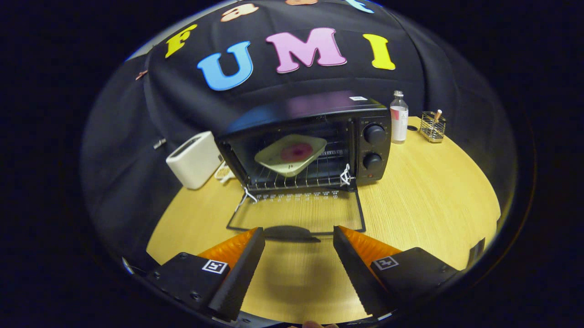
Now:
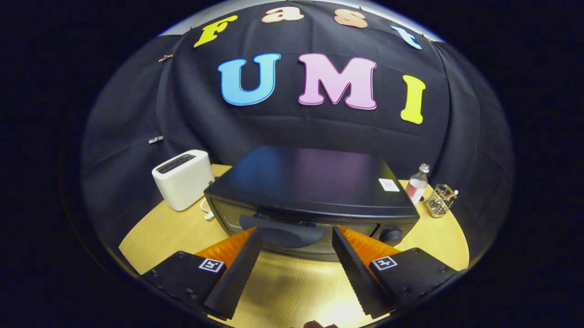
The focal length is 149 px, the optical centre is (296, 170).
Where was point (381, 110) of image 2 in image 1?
[353, 64]
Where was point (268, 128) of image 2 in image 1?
[258, 100]
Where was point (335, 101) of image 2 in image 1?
[308, 64]
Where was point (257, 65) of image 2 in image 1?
[231, 54]
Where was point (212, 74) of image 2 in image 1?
[194, 72]
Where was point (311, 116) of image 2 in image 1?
[293, 81]
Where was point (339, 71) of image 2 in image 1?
[304, 41]
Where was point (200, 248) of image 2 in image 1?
[222, 206]
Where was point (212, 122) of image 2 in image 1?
[207, 110]
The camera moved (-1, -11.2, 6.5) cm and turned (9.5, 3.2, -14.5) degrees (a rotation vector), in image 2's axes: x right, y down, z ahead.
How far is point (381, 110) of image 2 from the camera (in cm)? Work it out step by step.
In image 1: (353, 64)
Lens distortion: too large to triangulate
Depth ≈ 57.0 cm
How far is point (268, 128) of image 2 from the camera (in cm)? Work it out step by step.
In image 1: (258, 100)
Lens distortion: too large to triangulate
Depth ≈ 67.0 cm
